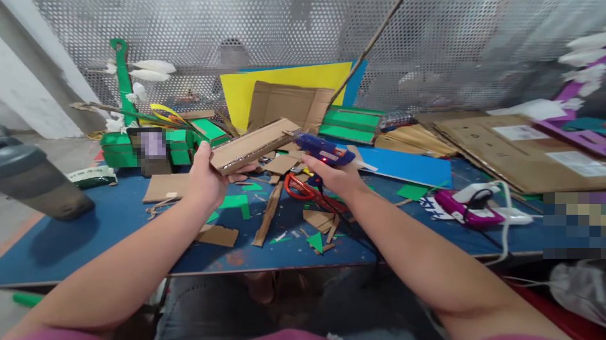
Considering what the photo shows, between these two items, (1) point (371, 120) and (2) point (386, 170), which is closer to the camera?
(2) point (386, 170)

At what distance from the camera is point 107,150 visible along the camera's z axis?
15.36 inches

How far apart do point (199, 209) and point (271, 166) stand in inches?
11.11

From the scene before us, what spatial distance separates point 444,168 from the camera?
616 millimetres

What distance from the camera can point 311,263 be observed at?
34.3 cm

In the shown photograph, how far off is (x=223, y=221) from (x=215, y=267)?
0.103 meters

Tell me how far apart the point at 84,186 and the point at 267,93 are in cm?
58.8

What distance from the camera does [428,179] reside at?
559 mm

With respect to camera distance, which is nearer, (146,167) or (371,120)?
(146,167)

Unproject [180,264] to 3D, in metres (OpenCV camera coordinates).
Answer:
(-0.197, 0.205, 0.288)

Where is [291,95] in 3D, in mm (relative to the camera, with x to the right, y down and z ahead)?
(-40, -298, 618)

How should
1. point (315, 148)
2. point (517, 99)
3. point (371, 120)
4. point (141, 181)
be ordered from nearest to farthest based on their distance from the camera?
point (315, 148) → point (141, 181) → point (371, 120) → point (517, 99)

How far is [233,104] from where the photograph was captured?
0.602 metres

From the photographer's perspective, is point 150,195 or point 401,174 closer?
point 150,195

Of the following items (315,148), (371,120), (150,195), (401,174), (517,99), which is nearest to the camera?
(315,148)

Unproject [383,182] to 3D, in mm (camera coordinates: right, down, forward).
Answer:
(186, 43, 554)

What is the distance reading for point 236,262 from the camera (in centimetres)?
31.2

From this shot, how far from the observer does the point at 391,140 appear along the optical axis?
0.725m

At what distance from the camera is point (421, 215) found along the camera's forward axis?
476mm

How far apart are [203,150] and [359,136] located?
494 millimetres

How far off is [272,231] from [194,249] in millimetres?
143

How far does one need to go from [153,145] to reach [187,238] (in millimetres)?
314

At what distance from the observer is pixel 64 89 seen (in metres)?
1.457
